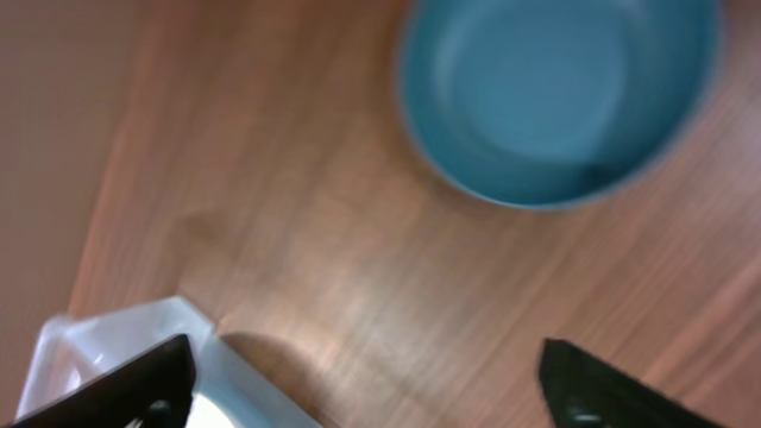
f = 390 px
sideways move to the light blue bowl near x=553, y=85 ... right 0.141 m
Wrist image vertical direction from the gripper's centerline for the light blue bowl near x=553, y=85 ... up
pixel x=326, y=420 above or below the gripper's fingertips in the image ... below
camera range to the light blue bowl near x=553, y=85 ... 0.309 m
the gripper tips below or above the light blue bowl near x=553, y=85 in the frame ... below
